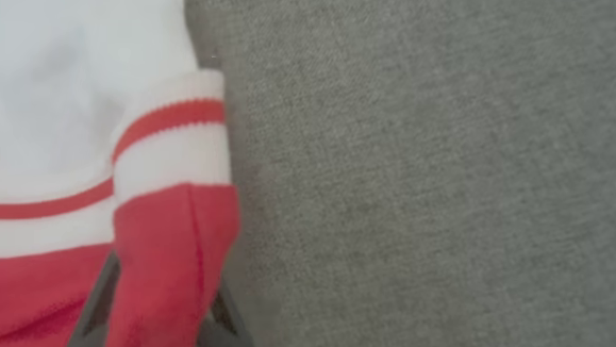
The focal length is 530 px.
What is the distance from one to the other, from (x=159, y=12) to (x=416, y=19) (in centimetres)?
6.4

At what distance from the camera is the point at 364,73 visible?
0.445ft

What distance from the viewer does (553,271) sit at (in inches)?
4.48

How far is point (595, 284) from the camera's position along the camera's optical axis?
0.369ft

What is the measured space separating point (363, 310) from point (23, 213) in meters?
0.081

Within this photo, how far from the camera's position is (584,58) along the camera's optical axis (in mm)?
133

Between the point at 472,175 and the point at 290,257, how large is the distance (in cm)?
4.2

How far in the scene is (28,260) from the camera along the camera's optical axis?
0.109m

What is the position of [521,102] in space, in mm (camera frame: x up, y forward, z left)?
(15, 130, -45)

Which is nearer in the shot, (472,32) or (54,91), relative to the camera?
(54,91)

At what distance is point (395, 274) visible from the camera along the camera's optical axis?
4.53 inches

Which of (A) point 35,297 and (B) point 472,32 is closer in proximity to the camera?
(A) point 35,297

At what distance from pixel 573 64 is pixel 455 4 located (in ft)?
0.097

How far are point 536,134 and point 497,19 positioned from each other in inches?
1.22

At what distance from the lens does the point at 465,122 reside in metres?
0.128

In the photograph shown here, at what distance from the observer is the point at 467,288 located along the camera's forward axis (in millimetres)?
113

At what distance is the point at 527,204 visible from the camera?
0.393 ft

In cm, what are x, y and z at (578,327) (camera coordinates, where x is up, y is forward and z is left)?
(-3.0, 10.9, -5.1)

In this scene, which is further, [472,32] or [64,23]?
[472,32]

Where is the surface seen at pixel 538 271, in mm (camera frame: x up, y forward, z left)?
(-20, 114, -45)
